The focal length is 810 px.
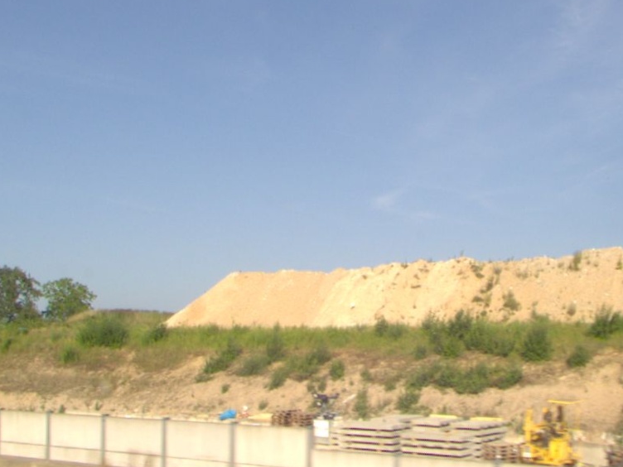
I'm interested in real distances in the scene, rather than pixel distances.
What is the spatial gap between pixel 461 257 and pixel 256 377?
26.4 meters

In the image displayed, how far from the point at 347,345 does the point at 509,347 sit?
12821mm

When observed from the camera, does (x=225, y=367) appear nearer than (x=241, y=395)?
No

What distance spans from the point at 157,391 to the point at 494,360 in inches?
984

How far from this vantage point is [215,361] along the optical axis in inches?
2385

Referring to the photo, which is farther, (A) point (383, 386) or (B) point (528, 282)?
(B) point (528, 282)

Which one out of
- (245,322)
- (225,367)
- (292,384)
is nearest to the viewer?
(292,384)

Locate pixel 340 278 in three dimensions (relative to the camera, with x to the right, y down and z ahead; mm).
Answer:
(2936, 4327, 79765)

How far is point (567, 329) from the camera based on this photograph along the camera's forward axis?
1981 inches

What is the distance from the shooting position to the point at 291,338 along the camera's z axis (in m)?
61.7

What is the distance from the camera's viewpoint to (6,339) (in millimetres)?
70529

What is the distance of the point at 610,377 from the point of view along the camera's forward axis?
43.7 meters

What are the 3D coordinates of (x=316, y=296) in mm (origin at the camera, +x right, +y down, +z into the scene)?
(452, 5861, 77550)

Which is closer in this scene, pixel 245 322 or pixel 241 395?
pixel 241 395

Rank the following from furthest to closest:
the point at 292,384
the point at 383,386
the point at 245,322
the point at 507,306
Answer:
the point at 245,322, the point at 507,306, the point at 292,384, the point at 383,386

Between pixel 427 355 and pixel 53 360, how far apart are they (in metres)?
32.4

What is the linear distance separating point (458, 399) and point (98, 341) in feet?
116

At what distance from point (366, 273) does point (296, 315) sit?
8.20m

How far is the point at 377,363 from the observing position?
176ft

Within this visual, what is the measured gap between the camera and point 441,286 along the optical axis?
71956 mm

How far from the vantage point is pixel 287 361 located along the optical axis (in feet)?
187

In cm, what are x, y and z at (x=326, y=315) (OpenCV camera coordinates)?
(141, 721, 7428)

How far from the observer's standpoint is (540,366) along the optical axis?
155 ft
